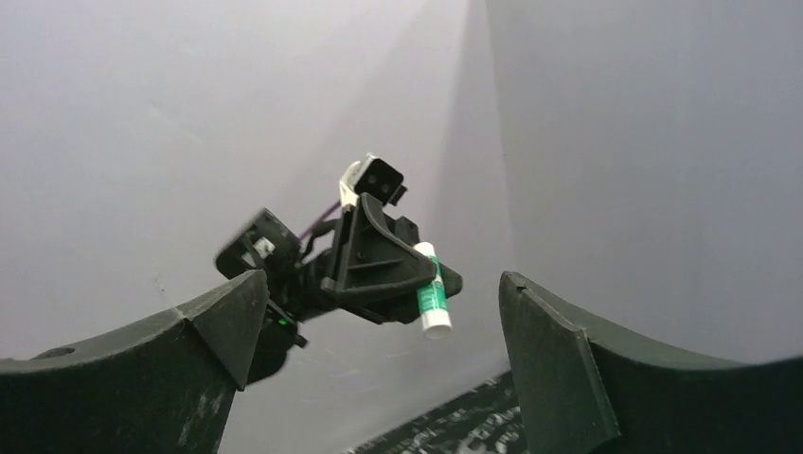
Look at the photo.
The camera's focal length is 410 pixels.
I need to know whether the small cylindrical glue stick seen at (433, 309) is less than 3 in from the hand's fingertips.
No
